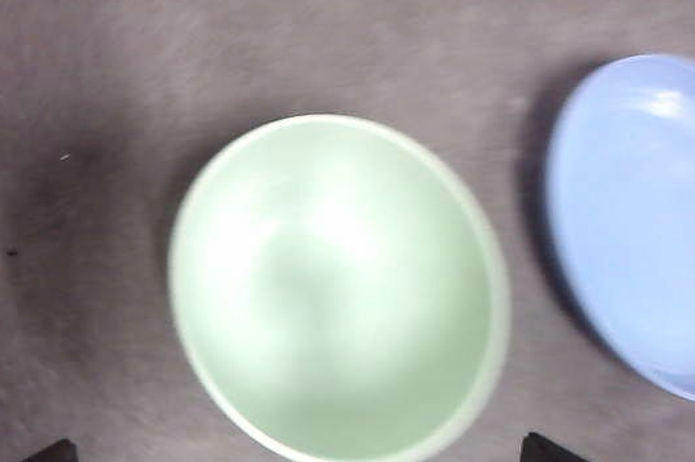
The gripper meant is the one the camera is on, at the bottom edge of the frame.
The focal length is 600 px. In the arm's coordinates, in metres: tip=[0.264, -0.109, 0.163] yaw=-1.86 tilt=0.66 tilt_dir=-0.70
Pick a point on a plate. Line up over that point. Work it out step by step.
Plate: at (642, 217)
Where the gripper would land: (205, 456)
Offset right in the picture: about 0.246 m
Offset up in the picture: about 0.134 m
Picture right, in the arm's axes = (cos(yaw), sin(yaw)) = (cos(-1.86), sin(-1.86)) = (-0.285, -0.958)
Picture up, in the arm's axes = (-sin(yaw), cos(yaw)) = (0.958, -0.285)
Move = offset right * picture right + offset up * picture up = 0.246 * (-0.285, -0.958) + 0.134 * (0.958, -0.285) = (0.058, -0.274) m
Goal = tip + move = (0.264, -0.109) + (0.058, -0.274) = (0.322, -0.383) m
Distance to move = sqrt(0.058^2 + (-0.274)^2) = 0.280 m
Lined up before moving (within 0.02 m)? 0.280 >= 0.02, so no
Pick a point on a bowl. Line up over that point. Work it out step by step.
Bowl: at (338, 293)
Where the gripper would land: (205, 456)
Offset right in the picture: about 0.061 m
Offset up in the picture: about 0.076 m
Picture right, in the arm's axes = (cos(yaw), sin(yaw)) = (cos(-1.86), sin(-1.86)) = (-0.285, -0.958)
Picture up, in the arm's axes = (-sin(yaw), cos(yaw)) = (0.958, -0.285)
Move = offset right * picture right + offset up * picture up = 0.061 * (-0.285, -0.958) + 0.076 * (0.958, -0.285) = (0.055, -0.080) m
Goal = tip + move = (0.264, -0.109) + (0.055, -0.080) = (0.319, -0.189) m
Distance to move = sqrt(0.055^2 + (-0.080)^2) = 0.097 m
Lined up before moving (within 0.02 m)? 0.097 >= 0.02, so no
